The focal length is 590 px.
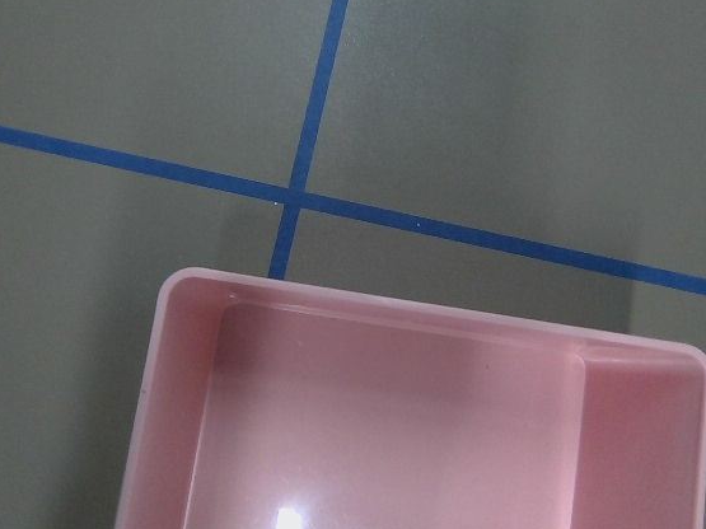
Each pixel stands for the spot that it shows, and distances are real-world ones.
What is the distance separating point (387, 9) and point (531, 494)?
31.1 centimetres

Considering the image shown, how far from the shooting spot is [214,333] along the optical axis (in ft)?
1.110

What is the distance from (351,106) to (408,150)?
4.6cm

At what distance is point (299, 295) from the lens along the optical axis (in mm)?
275

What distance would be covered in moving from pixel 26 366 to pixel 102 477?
7.9 cm

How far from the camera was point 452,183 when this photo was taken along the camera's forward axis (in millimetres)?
368

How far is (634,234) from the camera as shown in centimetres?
37.1

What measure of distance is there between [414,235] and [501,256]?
0.056m

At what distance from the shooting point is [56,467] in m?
0.342

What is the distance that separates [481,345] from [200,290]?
171mm

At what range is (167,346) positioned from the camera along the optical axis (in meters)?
0.263

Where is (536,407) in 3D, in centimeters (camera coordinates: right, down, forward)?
(10.9, 8.5, 35.4)

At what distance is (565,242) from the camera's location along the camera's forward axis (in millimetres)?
368

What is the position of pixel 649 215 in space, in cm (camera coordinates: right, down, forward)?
(18.6, -3.1, 37.2)

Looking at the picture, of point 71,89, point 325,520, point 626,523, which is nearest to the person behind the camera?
point 626,523

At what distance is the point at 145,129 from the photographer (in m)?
0.361

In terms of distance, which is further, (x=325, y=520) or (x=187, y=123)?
(x=187, y=123)

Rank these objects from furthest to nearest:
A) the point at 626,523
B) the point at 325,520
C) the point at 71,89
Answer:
the point at 71,89, the point at 325,520, the point at 626,523

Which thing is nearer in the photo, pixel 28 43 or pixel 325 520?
pixel 325 520

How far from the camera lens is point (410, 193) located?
0.366 m

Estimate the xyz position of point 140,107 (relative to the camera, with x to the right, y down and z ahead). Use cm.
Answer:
(-13.3, -9.8, 36.2)

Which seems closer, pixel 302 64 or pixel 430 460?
pixel 430 460

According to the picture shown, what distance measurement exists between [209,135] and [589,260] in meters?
0.249
